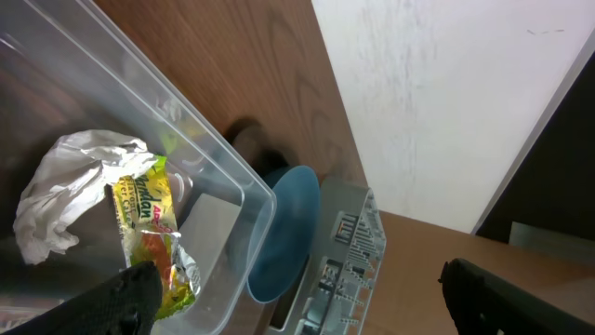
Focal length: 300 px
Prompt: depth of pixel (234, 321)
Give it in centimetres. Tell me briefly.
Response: Relative to the camera, pixel (234, 321) sits at a depth of 45.2 centimetres.

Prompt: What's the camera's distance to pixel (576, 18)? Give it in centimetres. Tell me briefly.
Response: Pixel (576, 18) is at a depth of 35.1 centimetres.

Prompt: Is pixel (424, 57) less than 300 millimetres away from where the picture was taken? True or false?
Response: false

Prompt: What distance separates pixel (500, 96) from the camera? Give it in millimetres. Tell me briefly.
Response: Seen from the camera, pixel (500, 96) lies at a depth of 491 millimetres.

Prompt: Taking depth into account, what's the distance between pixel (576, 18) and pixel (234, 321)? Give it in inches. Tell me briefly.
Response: The distance from pixel (576, 18) to pixel (234, 321) is 23.4 inches.

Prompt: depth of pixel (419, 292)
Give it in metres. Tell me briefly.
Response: The z-distance from the camera to pixel (419, 292) is 1.063 metres.

